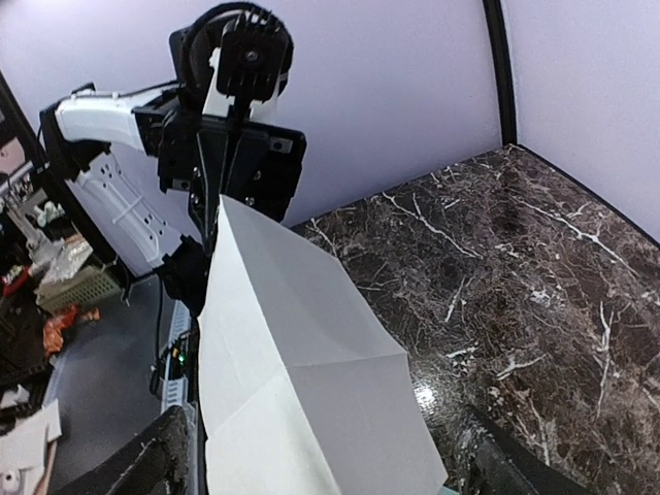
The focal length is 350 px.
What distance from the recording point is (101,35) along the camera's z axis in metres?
0.484

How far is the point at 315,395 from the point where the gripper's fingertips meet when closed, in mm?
32

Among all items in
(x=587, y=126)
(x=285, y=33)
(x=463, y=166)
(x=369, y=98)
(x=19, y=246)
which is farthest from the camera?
(x=19, y=246)

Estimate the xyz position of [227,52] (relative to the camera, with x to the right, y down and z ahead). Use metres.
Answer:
(-0.052, -0.110, 0.172)

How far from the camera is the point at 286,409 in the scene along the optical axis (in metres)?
0.124

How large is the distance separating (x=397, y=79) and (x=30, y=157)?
2.597 ft

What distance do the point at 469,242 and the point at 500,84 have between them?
430 mm

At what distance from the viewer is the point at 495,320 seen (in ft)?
1.403

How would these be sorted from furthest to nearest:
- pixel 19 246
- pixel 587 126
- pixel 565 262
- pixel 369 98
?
pixel 19 246 > pixel 369 98 > pixel 587 126 > pixel 565 262

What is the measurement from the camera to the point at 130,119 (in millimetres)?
317

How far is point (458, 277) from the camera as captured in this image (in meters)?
0.504

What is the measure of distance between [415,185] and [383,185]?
0.085 meters

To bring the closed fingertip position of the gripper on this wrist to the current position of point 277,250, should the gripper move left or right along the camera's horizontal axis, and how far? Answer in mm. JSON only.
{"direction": "left", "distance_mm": 22}

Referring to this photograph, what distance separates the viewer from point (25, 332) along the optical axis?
2.335 m

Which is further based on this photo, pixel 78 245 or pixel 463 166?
pixel 78 245

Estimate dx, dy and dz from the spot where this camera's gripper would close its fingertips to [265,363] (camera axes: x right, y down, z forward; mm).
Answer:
(-23, -5, 43)

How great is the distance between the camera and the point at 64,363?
639mm

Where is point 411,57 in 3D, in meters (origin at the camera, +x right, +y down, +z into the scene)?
(0.186, -0.389, 0.632)

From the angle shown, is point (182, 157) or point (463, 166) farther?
point (463, 166)

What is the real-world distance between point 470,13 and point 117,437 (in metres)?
1.050

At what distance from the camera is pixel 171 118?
213mm

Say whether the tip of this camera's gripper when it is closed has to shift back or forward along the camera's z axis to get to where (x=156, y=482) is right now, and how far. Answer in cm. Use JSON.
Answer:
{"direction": "back", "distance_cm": 2.1}

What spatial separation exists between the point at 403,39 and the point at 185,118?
57.3 cm

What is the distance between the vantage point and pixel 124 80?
21.51 inches

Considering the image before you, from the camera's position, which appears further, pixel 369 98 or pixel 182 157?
pixel 369 98

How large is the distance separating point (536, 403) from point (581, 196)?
41.8cm

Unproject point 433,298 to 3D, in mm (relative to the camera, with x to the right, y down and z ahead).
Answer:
(164, 73, 492)
